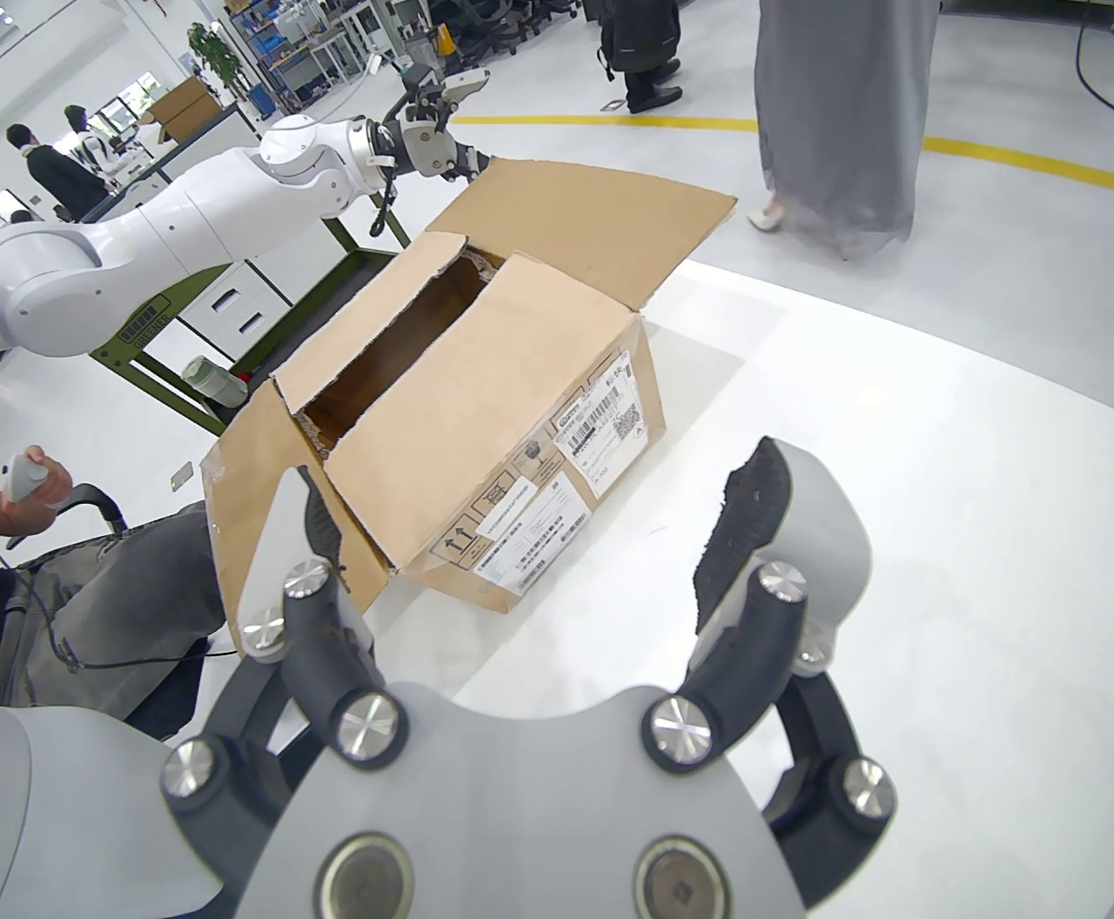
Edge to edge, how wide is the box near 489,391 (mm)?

346 millimeters

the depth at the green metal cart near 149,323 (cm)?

71.1 centimeters

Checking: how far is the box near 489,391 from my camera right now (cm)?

28.8 centimeters

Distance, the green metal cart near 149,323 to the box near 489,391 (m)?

0.805 meters

